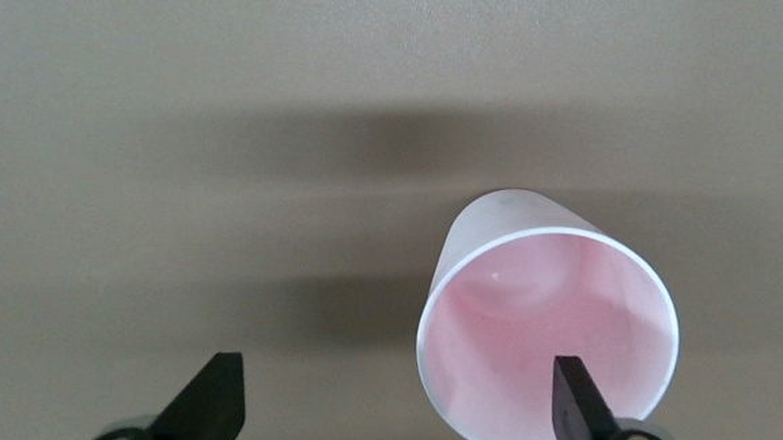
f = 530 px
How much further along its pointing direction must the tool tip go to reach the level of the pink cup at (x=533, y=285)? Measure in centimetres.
6.6

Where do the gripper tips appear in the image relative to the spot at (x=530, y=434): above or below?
above

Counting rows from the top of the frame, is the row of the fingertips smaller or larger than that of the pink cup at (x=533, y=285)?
larger

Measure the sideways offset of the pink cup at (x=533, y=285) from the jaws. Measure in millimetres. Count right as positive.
+54

